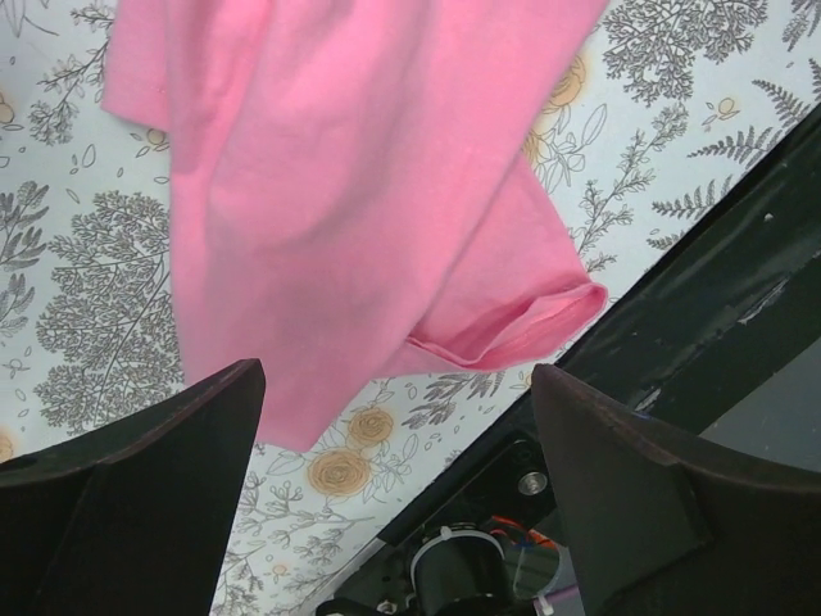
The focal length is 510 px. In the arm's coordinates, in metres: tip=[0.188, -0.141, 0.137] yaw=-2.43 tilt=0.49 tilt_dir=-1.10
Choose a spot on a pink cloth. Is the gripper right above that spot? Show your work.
Pink cloth: at (366, 227)
Where the gripper would land: (373, 275)
Error right in the picture ≈ -0.004 m
Error up in the picture ≈ 0.022 m
Picture right, in the arm's axes = (cos(yaw), sin(yaw)) = (cos(-2.43), sin(-2.43)) = (-0.757, -0.653)
Picture up, in the arm's axes = (-sin(yaw), cos(yaw)) = (0.653, -0.757)
Move = error right * picture right + error up * picture up = -0.004 * (-0.757, -0.653) + 0.022 * (0.653, -0.757) = (0.017, -0.014) m
New position = tip + move = (0.188, -0.141) + (0.017, -0.014) = (0.205, -0.155) m
Length of the move = sqrt(0.017^2 + (-0.014)^2) = 0.022 m
Lined up (within 0.02 m)? 0.022 >= 0.02, so no
